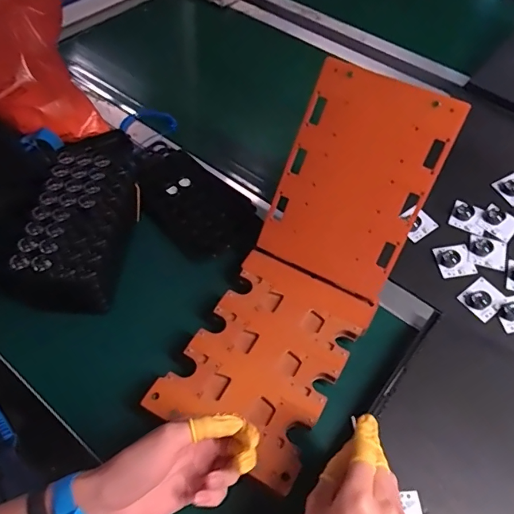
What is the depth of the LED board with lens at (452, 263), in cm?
62.6
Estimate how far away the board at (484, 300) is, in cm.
59.4
